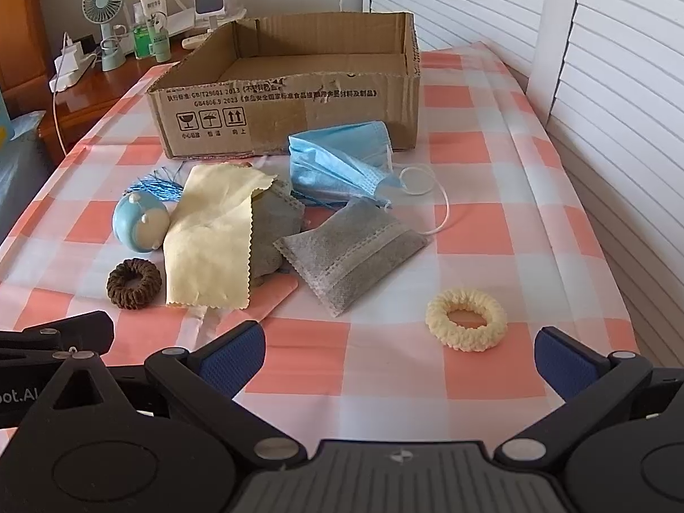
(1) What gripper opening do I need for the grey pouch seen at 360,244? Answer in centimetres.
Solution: approximately 5.2 centimetres
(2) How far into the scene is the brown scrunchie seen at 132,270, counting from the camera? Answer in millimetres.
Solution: approximately 255 millimetres
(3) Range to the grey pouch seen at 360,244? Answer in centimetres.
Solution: approximately 27.2 centimetres
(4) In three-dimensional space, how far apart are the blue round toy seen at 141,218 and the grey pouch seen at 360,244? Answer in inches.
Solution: approximately 6.3 inches
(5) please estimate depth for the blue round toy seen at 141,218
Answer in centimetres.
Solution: approximately 25.6 centimetres
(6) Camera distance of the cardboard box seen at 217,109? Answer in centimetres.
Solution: approximately 33.2 centimetres
